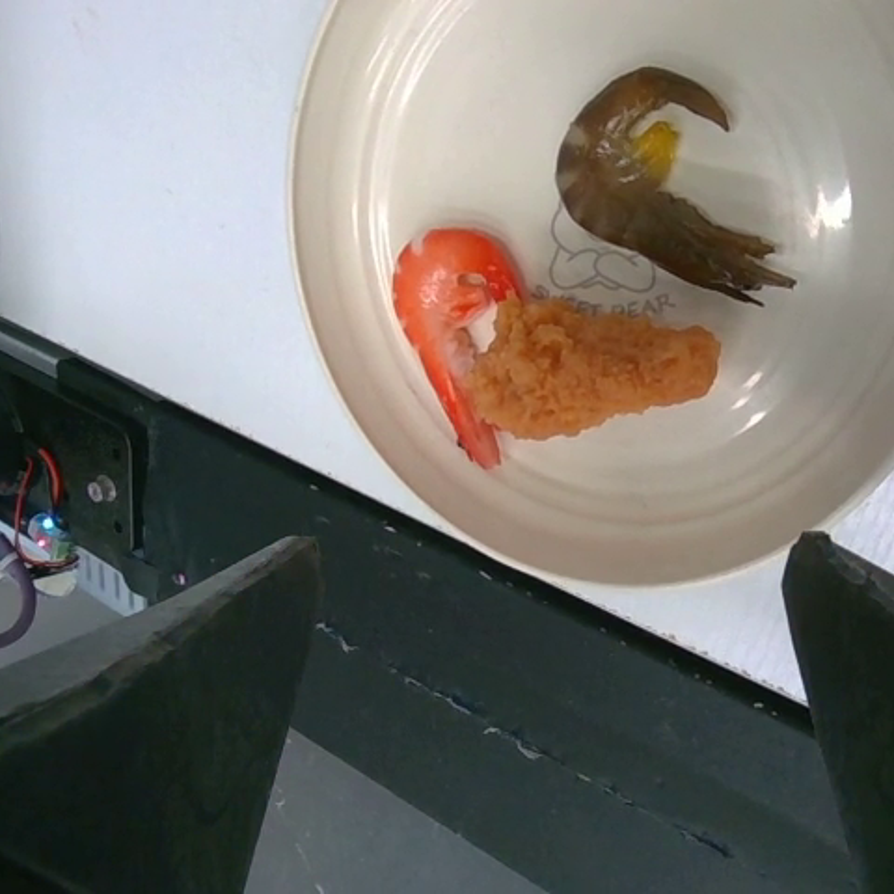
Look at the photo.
Input: Given the bowl at [386, 112] and the dark brown shrimp at [636, 177], which one is farther from the end-effector's fingertips? Format: JSON
Output: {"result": "bowl"}
Input: In image coordinates, must the bowl at [386, 112] move up or down to reach the red shrimp at [446, 308]? Format: JSON
Output: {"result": "down"}
Input: Does the gripper lie to the right of the red shrimp at [446, 308] in the frame? Format: JSON
Output: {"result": true}
Input: With a forward move of 6.5 centimetres, do the fingertips end up short of where they'd be level with the red shrimp at [446, 308]? Format: JSON
Output: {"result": true}
